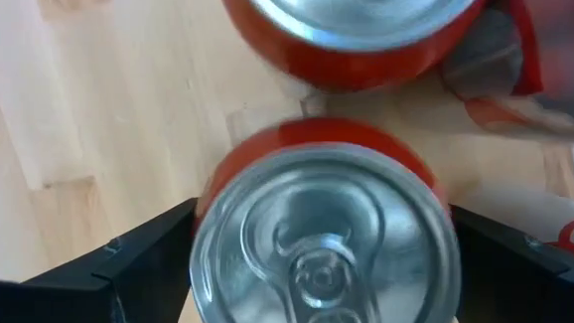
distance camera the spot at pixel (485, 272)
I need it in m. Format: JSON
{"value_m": 0.080}
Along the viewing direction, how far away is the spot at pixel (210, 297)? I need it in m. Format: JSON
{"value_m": 0.077}
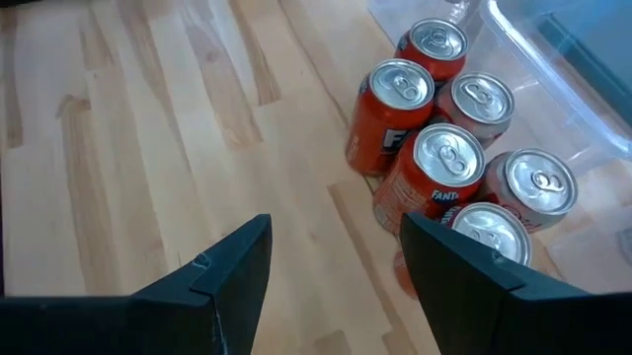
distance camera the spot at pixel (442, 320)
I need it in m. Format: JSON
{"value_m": 0.087}
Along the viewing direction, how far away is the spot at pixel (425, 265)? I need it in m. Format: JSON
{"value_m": 0.097}
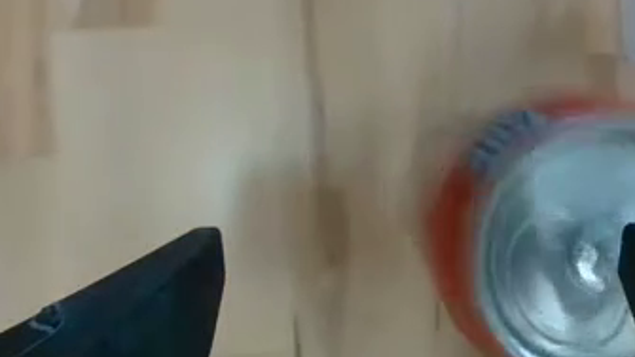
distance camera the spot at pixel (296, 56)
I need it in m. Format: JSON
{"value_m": 0.243}
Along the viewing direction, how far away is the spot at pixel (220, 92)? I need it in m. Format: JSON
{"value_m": 0.245}
